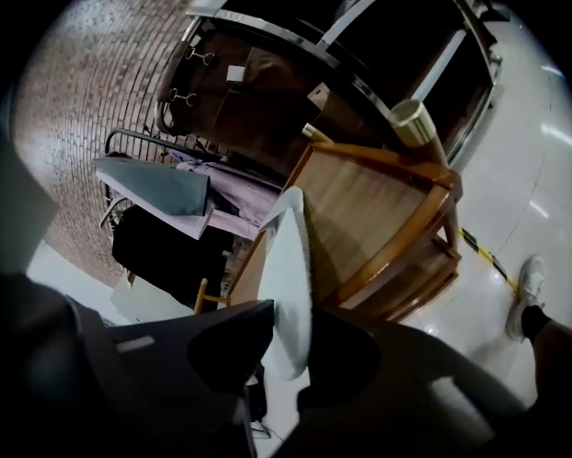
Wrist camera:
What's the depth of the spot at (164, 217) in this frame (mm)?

343 mm

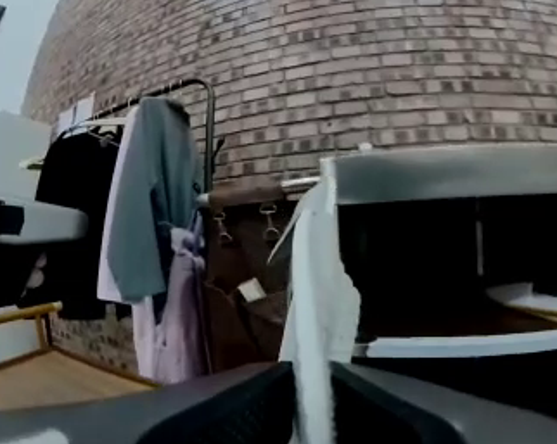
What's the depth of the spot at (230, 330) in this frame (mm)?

470 mm

